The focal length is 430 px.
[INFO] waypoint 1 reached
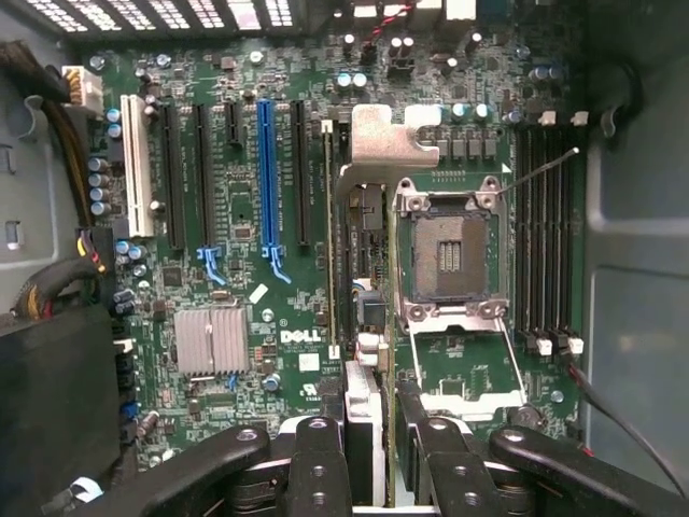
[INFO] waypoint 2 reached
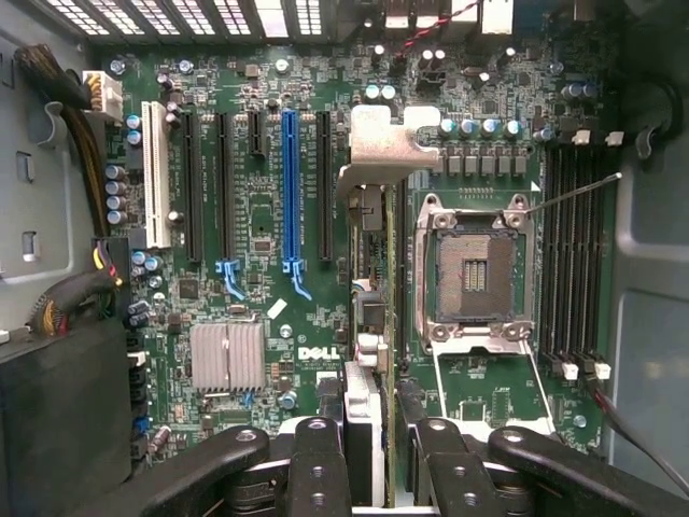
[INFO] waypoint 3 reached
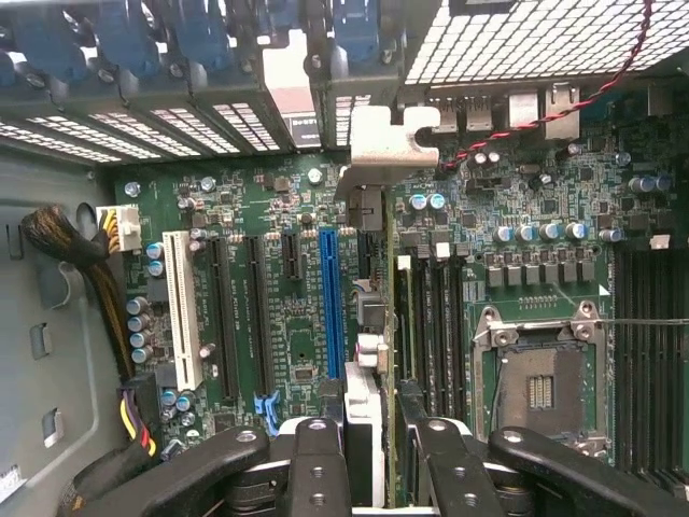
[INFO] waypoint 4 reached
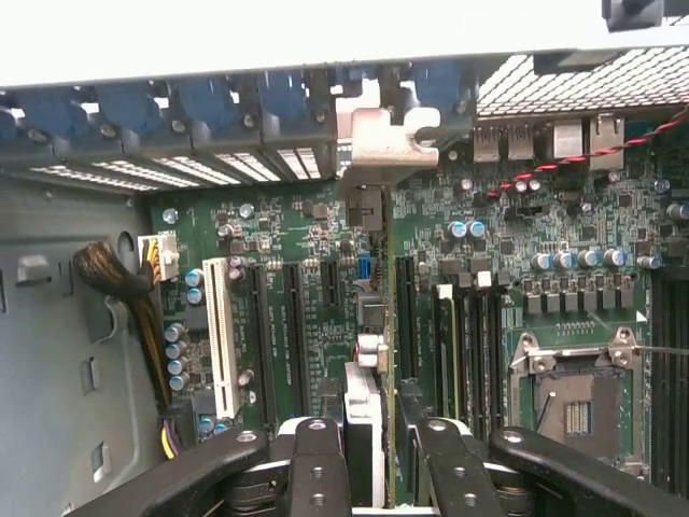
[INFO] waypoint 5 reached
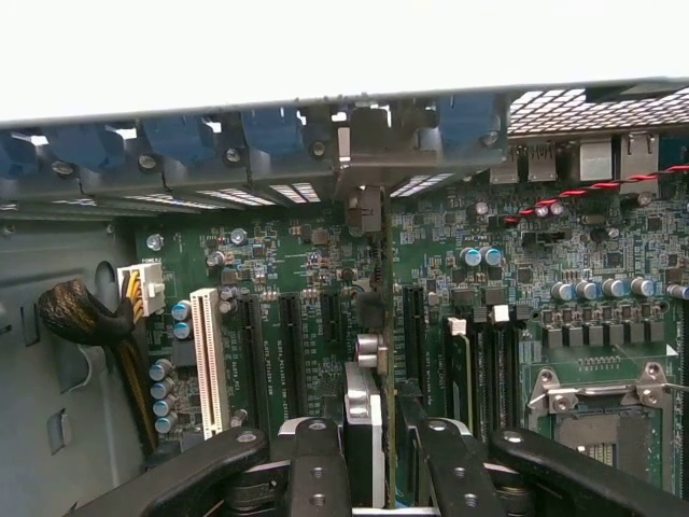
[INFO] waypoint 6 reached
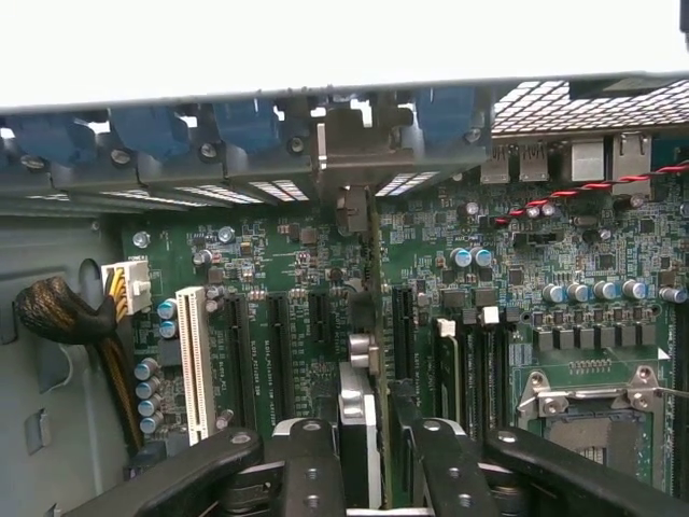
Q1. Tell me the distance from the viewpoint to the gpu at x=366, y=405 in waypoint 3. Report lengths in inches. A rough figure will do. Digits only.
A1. 5

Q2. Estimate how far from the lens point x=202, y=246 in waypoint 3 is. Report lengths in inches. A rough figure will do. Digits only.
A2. 9

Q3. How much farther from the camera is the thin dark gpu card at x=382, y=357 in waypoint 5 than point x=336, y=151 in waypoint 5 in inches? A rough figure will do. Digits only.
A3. 2

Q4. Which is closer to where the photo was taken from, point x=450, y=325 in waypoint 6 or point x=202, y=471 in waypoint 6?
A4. point x=202, y=471 in waypoint 6

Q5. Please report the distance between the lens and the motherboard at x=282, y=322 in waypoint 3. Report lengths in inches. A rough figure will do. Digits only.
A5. 9

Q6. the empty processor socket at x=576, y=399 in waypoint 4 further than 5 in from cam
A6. yes

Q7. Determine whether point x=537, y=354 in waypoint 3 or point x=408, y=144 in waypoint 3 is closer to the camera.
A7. point x=408, y=144 in waypoint 3

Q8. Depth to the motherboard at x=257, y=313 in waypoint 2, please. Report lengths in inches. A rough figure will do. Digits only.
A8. 11

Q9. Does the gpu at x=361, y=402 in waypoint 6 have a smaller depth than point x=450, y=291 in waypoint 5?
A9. yes

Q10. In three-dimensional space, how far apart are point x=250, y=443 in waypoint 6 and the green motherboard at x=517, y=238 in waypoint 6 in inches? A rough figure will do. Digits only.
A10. 6

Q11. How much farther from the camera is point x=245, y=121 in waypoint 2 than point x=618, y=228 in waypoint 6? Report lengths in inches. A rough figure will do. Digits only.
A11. 2

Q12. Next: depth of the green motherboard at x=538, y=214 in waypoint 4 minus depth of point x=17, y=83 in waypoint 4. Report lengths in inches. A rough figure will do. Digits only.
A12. 6

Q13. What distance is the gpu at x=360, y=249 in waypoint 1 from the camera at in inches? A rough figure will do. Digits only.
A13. 11

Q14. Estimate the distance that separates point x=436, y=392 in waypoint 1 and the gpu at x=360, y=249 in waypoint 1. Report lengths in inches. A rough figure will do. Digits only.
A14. 4

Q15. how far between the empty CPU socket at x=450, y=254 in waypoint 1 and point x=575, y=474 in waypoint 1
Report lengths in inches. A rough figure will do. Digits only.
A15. 8

